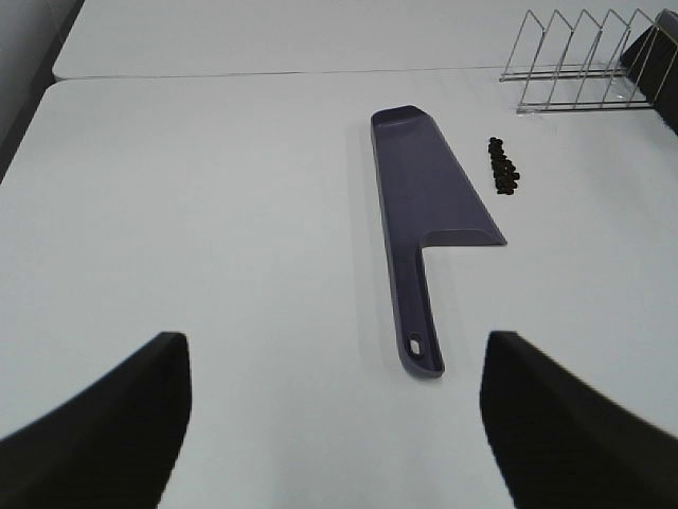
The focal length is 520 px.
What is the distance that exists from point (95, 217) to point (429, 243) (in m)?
0.329

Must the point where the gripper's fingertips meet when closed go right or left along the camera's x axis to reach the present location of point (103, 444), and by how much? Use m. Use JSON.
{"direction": "left", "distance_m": 0.034}

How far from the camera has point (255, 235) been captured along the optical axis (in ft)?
1.667

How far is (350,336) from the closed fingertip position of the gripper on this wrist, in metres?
0.317

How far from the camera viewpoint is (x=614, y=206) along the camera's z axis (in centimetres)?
54.9

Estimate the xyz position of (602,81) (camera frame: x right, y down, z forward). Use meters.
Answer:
(0.360, -0.204, 0.717)

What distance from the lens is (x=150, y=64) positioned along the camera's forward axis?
2.339 ft

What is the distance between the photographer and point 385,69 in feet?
2.367

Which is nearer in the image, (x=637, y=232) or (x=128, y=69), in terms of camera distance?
(x=637, y=232)

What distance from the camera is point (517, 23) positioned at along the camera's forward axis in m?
0.819

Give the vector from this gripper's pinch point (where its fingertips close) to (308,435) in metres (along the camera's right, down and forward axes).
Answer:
(-0.020, 0.114, 0.256)

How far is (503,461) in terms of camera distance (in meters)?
0.109

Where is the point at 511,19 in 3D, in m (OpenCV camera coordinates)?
(0.273, -0.333, 0.829)

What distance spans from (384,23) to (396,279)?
49.8cm

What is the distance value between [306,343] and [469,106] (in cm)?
39.7

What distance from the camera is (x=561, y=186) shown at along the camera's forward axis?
22.37 inches

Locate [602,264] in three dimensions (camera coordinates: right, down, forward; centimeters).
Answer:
(24.8, 3.1, 49.4)

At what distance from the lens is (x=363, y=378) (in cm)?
40.7

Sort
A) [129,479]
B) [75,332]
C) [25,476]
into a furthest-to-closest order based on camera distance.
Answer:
[75,332], [129,479], [25,476]

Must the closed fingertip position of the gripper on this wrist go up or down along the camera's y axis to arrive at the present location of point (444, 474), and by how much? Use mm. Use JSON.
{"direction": "down", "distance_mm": 133}

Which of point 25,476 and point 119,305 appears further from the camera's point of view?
point 119,305

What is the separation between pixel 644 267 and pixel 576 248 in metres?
0.061

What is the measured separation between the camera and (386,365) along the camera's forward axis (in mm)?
416

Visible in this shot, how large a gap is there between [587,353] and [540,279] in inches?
3.05

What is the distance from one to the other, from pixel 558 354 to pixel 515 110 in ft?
1.140

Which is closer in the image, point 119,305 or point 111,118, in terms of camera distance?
point 119,305

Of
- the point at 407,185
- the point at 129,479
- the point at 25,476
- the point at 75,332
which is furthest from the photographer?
the point at 407,185
